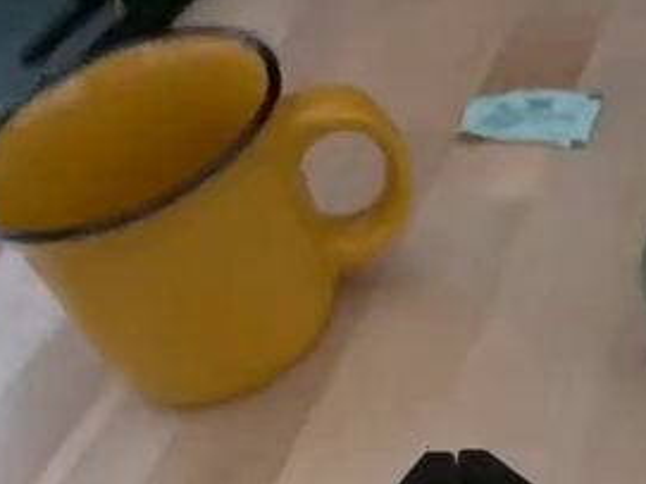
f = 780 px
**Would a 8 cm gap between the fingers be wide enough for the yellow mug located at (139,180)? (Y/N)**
N

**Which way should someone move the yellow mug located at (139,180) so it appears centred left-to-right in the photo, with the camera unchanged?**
right

